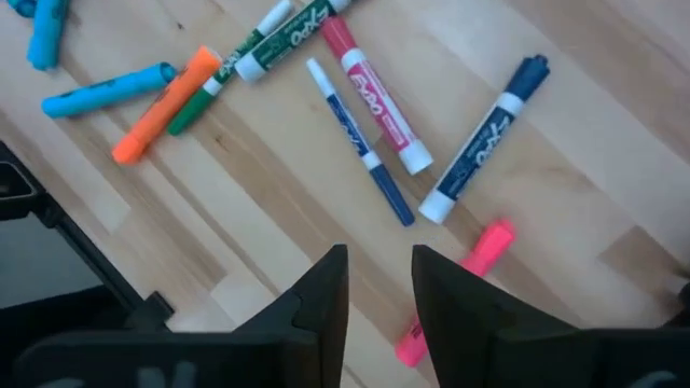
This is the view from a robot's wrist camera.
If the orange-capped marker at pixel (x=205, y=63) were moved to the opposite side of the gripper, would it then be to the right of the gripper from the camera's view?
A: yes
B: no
A: yes
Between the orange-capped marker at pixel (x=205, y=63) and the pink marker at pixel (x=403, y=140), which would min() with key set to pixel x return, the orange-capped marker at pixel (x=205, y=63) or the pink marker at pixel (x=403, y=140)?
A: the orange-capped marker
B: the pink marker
A: the orange-capped marker
